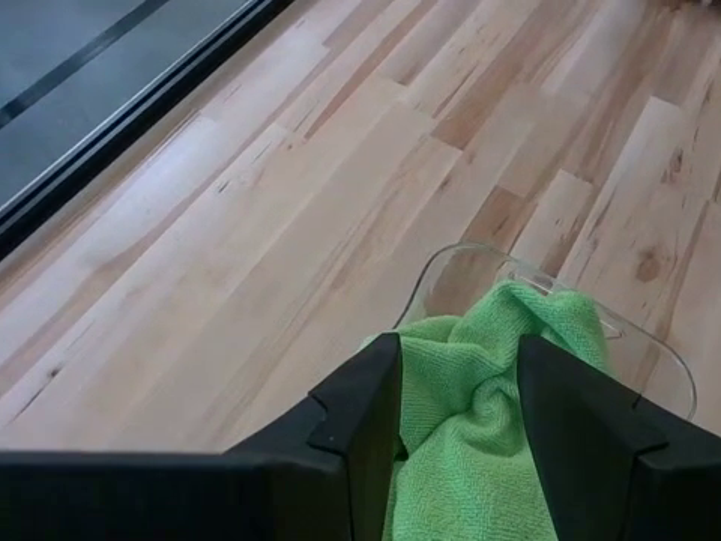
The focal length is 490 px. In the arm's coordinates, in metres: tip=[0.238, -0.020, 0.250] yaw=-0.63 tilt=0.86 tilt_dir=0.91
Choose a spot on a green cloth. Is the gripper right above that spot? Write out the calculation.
Green cloth: at (466, 487)
Going straight down, the gripper lands at: (429, 465)
Gap right in the picture ≈ 0.017 m
Gap up in the picture ≈ -0.012 m
Picture right, in the arm's axes = (cos(yaw), sin(yaw)) = (cos(-0.63), sin(-0.63)) = (0.808, -0.589)
Picture up, in the arm's axes = (-sin(yaw), cos(yaw)) = (0.589, 0.808)
Move = gap right × picture right + gap up × picture up = 0.017 × (0.808, -0.589) + (-0.012) × (0.589, 0.808) = (0.007, -0.020) m
Goal = tip + move = (0.238, -0.020) + (0.007, -0.020) = (0.245, -0.040) m
Distance to move = √(0.007² + (-0.020)²) = 0.021 m
Lined up (within 0.02 m)? 0.021 ≥ 0.02, so no
